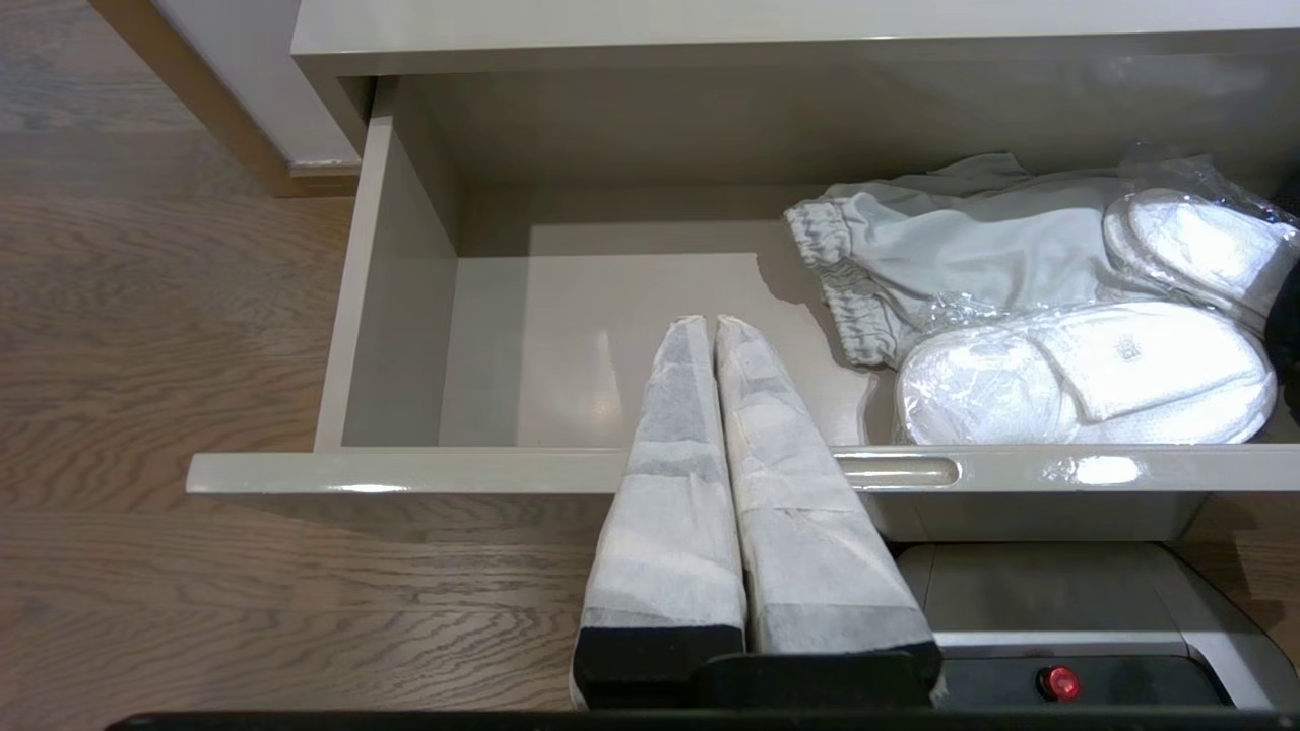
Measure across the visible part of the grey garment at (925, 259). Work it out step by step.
Actual size ≈ 23.0 cm
Edges: (823, 287), (1103, 211)
Apparent size = sqrt((1103 - 823)^2 + (287 - 211)^2) = 290 px
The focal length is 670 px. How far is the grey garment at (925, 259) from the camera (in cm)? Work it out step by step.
Depth = focal length * actual size / apparent size = 670 * 23.0 / 290 = 53.1 cm
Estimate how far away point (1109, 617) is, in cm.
56.7
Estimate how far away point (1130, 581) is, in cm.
59.2
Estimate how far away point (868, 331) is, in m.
0.514
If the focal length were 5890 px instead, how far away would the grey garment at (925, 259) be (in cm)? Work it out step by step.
Depth = focal length * actual size / apparent size = 5890 * 23.0 / 290 = 467.1 cm
